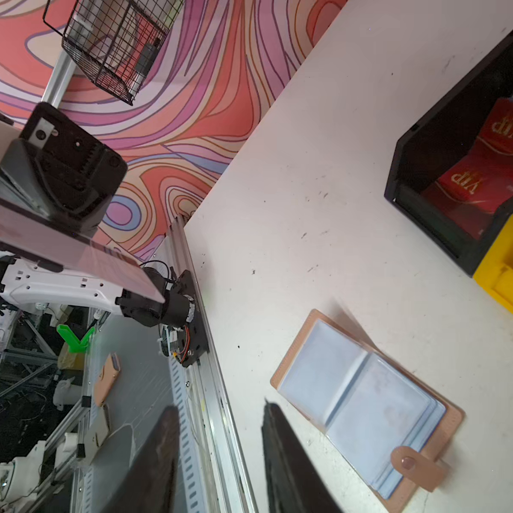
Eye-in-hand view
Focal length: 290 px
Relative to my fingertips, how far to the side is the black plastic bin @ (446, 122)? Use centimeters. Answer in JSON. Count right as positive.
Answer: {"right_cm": 21.5}
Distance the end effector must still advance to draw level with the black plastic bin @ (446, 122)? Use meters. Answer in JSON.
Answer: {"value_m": 0.244}
